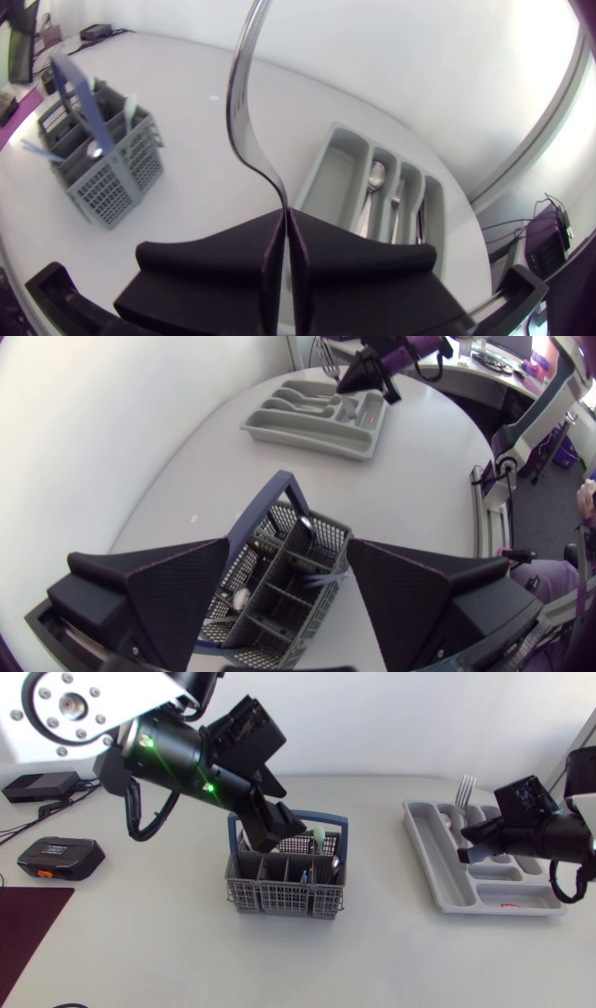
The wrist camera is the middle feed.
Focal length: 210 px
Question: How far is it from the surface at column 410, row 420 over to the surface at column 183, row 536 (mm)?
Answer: 682

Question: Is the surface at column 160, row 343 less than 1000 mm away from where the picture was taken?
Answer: Yep

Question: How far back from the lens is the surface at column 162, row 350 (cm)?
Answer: 45.4

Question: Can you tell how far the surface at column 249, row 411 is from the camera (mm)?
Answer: 689

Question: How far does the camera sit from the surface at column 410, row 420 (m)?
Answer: 0.524

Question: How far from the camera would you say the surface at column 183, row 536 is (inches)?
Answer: 17.8

